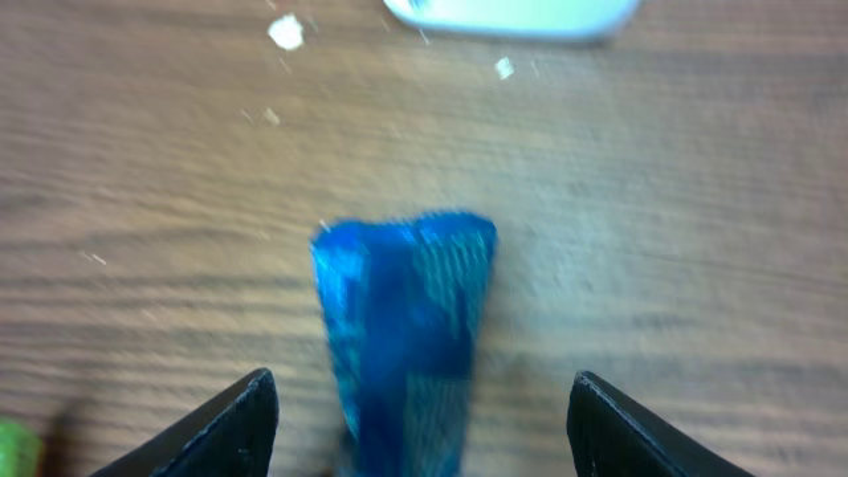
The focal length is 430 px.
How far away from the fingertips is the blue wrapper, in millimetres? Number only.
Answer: 47
